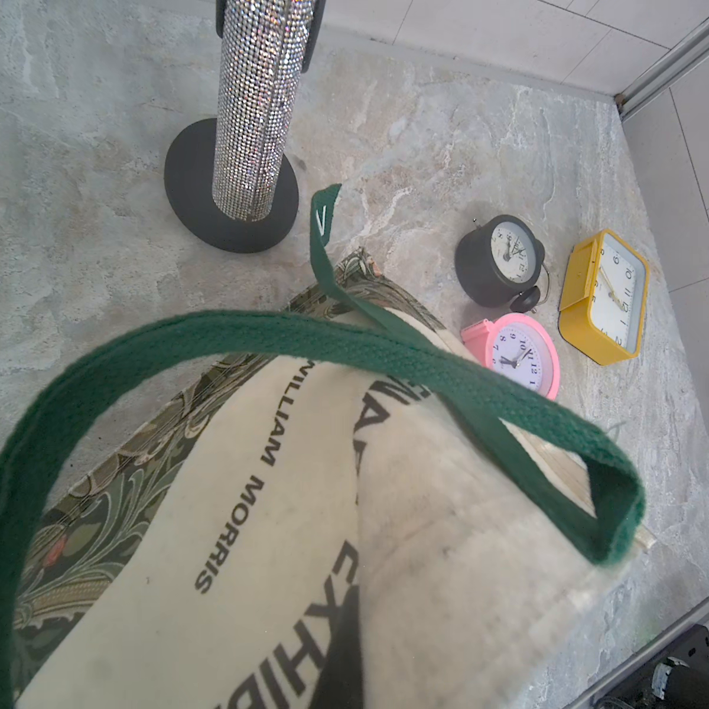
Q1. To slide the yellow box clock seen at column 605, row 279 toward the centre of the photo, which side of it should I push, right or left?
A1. right

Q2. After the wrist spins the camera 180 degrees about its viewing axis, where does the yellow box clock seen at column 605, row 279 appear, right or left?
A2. left

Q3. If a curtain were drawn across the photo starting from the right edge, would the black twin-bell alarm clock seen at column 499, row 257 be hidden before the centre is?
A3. yes

